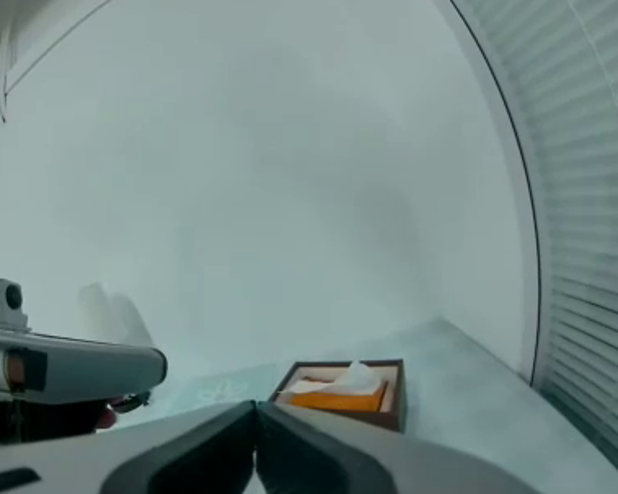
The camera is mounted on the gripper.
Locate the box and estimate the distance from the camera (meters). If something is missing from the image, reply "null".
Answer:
x=346, y=392, 0.34 m
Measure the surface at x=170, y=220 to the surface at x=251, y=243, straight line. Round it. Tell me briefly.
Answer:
That's roughly 0.23 m.
